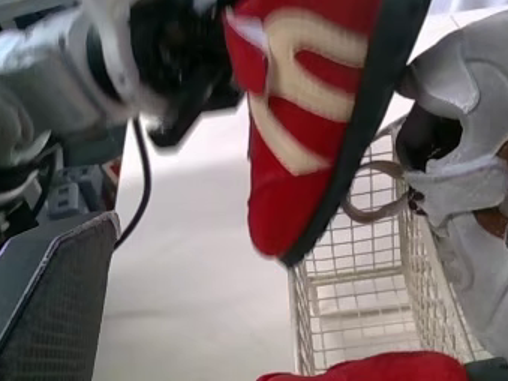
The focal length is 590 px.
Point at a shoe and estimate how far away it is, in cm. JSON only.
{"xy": [322, 33], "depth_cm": 18.7}
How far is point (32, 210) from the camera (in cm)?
40.7
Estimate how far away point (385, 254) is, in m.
0.418
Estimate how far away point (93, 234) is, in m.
0.090
